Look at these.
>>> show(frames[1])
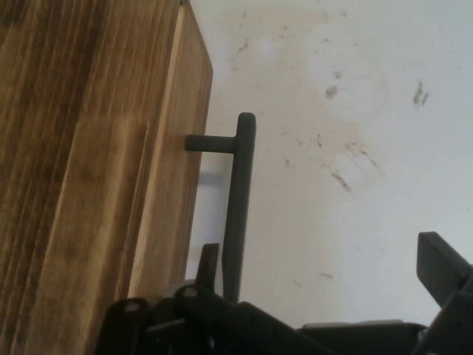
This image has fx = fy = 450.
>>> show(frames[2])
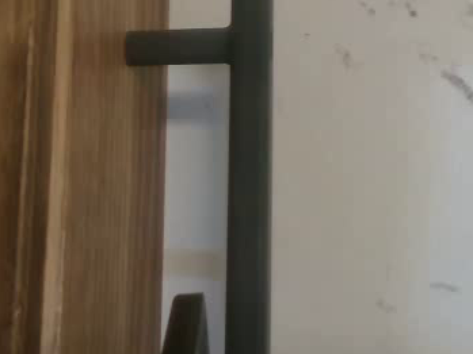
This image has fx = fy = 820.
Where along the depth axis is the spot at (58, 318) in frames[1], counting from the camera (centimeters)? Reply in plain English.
About 25.6 cm.
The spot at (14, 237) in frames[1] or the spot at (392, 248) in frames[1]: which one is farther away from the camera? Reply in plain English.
The farther one is the spot at (392, 248) in frames[1].
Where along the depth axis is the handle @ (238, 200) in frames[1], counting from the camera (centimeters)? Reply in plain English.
33.6 cm.
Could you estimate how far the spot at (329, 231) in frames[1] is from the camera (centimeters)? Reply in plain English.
Its depth is about 39.1 cm.
